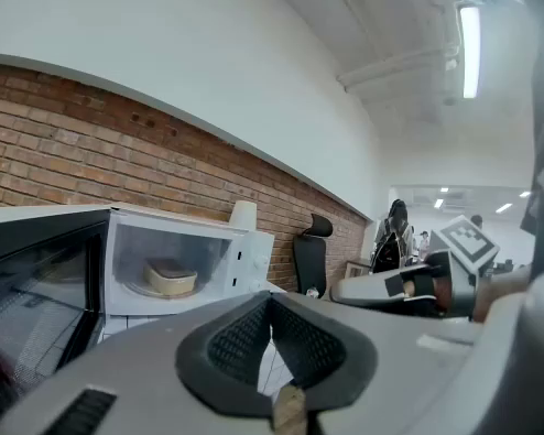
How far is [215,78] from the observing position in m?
0.63

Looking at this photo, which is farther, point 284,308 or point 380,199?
point 380,199

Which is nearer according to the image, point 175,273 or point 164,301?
point 164,301

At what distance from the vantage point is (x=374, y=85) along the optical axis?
1679mm

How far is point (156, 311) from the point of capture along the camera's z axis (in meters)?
0.32

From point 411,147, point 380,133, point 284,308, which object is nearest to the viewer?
point 284,308

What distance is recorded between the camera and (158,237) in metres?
0.52

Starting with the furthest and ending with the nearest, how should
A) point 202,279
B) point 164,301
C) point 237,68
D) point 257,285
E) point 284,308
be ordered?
point 237,68 → point 202,279 → point 257,285 → point 164,301 → point 284,308

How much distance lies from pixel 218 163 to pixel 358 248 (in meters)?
2.57

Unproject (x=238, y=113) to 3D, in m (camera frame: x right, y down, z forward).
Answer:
(-0.169, -0.532, 0.751)

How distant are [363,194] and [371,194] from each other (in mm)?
417

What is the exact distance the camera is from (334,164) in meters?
1.47

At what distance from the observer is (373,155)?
2.42 metres

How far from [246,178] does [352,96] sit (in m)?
2.06

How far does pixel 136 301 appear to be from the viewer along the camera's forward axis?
0.950 ft

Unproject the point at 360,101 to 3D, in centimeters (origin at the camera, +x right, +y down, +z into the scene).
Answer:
(135.5, -172.3, 202.2)

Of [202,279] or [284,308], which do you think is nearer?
[284,308]

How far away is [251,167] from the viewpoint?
100.8 cm

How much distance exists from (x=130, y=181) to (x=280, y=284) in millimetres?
1224

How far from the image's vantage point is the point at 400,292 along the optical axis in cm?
13.2

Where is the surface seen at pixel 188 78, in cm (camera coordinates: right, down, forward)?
(-36.3, -61.5, 54.7)

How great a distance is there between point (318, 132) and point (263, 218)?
0.86 m

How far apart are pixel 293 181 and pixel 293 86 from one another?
0.73 m
